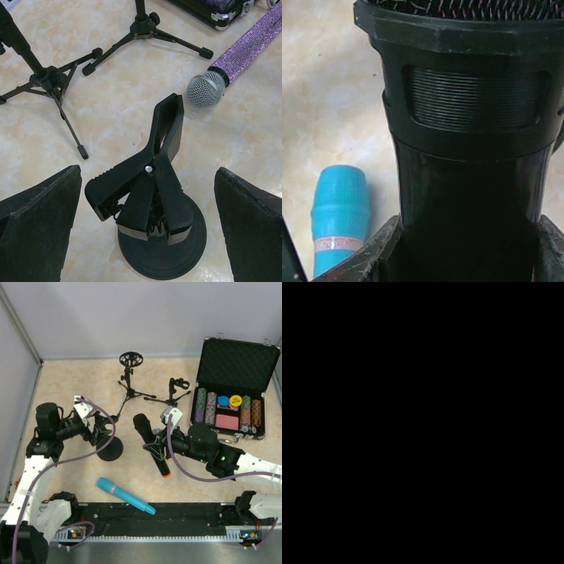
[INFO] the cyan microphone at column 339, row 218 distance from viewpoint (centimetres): 36.3
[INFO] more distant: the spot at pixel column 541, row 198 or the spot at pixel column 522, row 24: spot at pixel column 541, row 198
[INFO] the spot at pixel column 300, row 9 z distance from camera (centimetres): 56.1
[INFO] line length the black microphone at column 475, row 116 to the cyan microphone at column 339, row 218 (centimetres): 28.9
